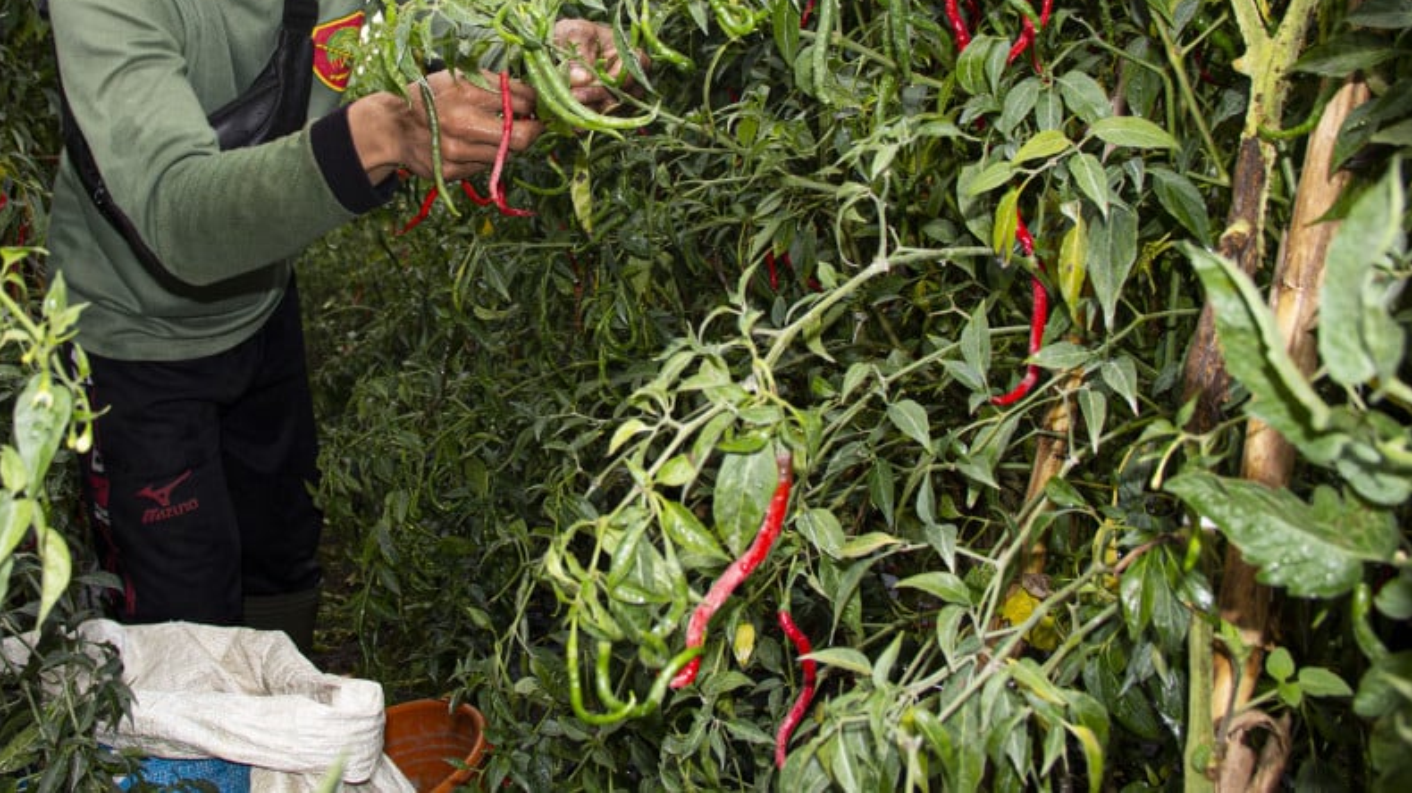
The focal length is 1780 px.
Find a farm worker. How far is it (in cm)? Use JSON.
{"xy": [235, 134], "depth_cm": 191.6}
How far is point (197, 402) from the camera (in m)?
2.038
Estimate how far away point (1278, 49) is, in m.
1.018
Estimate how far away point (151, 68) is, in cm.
172.9
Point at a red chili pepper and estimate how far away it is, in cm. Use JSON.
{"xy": [739, 568], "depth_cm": 101.3}
